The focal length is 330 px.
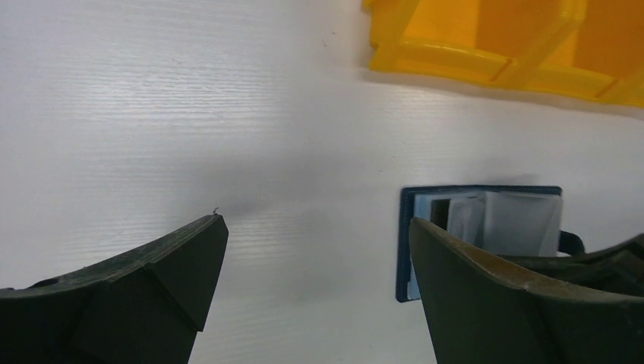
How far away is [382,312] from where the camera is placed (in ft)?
0.960

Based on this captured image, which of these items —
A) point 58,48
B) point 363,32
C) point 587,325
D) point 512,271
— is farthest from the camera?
point 363,32

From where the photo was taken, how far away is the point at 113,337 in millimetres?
73

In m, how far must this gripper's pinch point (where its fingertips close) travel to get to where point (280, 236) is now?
0.110

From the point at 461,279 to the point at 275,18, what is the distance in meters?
0.214

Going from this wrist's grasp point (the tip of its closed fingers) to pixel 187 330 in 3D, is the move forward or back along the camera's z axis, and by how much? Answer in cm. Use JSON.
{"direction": "back", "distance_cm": 3.8}

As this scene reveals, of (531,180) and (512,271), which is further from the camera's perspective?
(531,180)

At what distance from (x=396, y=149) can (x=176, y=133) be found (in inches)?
6.64

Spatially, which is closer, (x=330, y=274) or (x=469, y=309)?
(x=469, y=309)

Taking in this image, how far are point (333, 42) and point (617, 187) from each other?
0.369 m

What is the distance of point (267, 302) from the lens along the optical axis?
0.256m

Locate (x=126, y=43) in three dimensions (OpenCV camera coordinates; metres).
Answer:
(-0.125, -0.089, 0.204)

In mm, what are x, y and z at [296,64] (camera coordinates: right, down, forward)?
(-22, -89, 239)

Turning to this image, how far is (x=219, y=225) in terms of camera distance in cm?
14.3

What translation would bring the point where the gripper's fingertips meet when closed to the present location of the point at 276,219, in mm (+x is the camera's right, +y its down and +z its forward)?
(-33, 9, 100)

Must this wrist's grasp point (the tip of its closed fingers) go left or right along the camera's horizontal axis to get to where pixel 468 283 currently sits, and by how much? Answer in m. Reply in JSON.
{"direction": "right", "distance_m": 0.042}

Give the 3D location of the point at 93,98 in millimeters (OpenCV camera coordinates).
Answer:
(-144, -54, 202)

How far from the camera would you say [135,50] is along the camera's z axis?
20.6 centimetres

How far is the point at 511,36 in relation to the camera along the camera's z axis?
0.255 meters

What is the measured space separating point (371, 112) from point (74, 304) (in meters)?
0.233

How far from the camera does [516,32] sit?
0.820 feet

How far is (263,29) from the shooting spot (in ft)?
0.751

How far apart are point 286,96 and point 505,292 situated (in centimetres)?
20.4

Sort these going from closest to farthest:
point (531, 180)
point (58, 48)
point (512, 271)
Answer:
point (512, 271) → point (58, 48) → point (531, 180)

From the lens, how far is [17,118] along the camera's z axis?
191mm

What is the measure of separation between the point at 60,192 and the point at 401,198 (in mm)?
243

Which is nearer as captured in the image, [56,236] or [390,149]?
[56,236]
